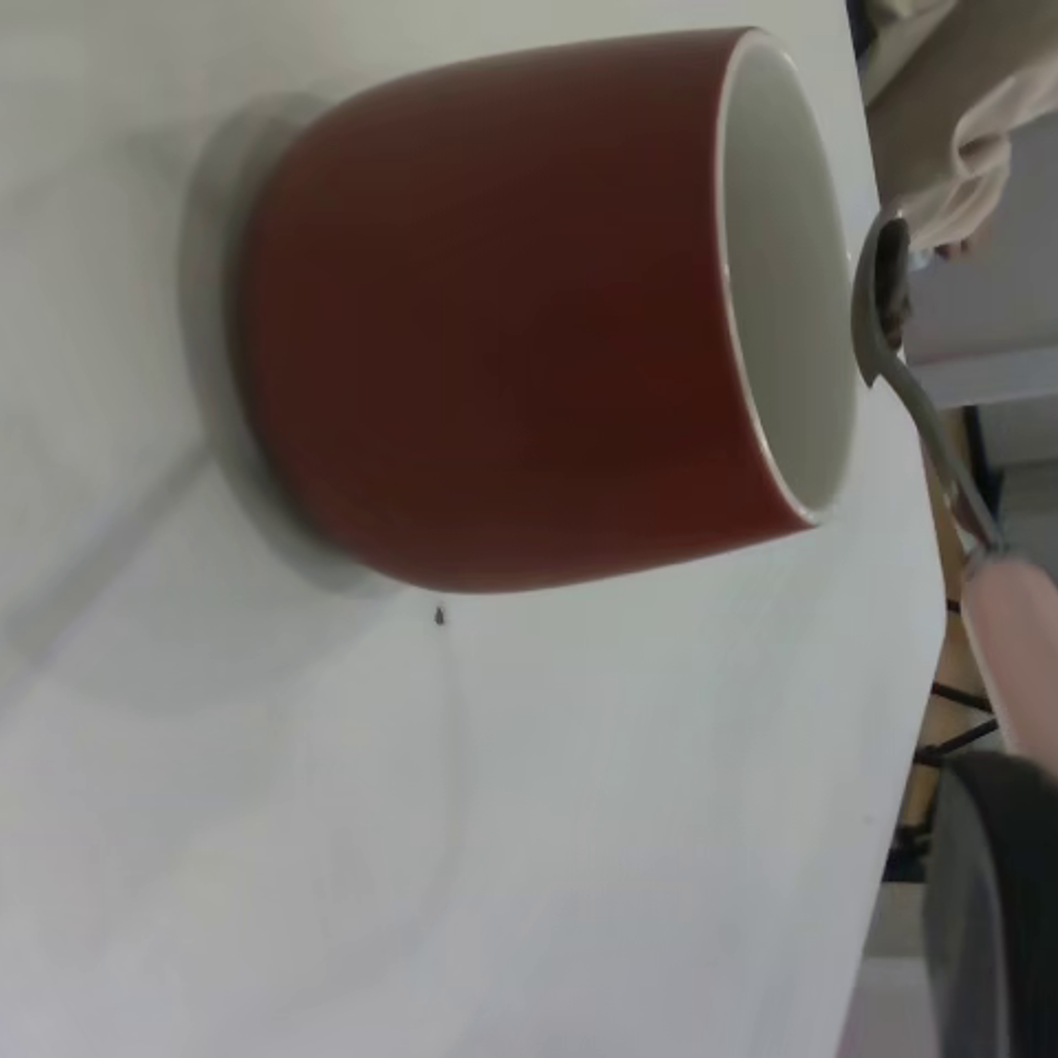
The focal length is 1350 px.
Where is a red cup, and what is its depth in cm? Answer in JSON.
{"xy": [543, 296], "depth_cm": 19.4}
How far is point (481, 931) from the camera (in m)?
0.29
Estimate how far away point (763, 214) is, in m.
0.23
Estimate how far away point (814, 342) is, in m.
0.25
